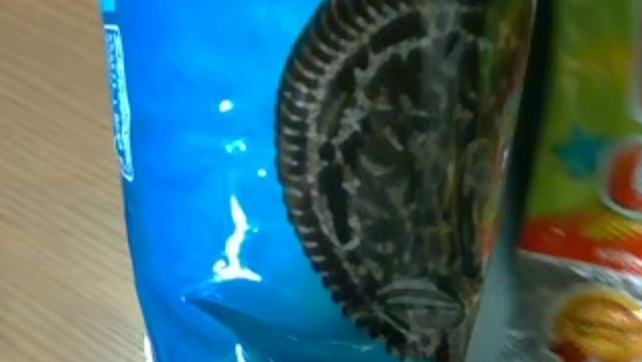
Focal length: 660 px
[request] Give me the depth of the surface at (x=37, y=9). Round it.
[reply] 0.21 metres
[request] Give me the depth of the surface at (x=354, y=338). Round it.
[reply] 0.06 metres
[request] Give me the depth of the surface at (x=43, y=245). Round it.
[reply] 0.23 metres
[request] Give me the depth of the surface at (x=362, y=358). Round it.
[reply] 0.06 metres
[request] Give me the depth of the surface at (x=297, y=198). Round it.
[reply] 0.06 metres
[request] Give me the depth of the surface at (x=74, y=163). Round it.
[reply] 0.22 metres
